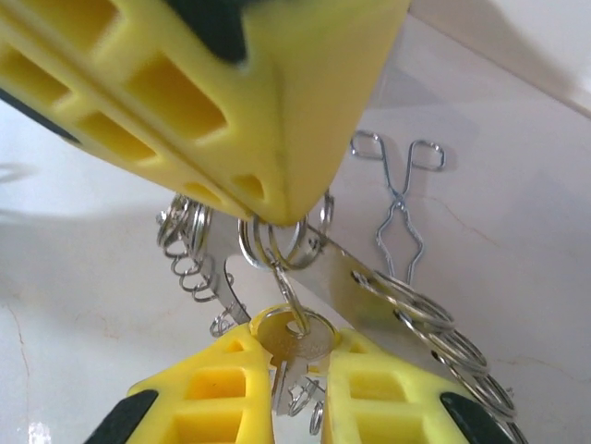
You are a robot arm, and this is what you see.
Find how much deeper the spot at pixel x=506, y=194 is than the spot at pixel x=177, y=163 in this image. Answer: roughly 313 mm
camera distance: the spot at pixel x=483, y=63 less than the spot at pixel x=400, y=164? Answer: nope
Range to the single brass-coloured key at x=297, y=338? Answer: roughly 90 mm
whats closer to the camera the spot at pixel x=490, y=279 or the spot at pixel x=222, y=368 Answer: the spot at pixel x=222, y=368
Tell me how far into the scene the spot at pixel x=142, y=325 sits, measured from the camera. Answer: roughly 253 mm
